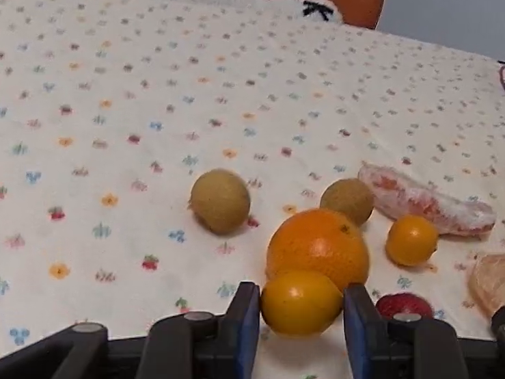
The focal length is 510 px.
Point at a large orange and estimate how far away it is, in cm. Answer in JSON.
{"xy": [318, 240], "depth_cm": 19.1}
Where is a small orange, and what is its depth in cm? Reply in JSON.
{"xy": [413, 237], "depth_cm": 24.2}
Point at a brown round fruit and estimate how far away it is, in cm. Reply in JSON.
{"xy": [349, 196], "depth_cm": 25.0}
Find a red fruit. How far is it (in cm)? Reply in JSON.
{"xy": [402, 302], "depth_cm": 19.8}
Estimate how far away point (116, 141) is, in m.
0.255
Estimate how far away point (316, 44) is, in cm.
48.9
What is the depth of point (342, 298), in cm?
15.4
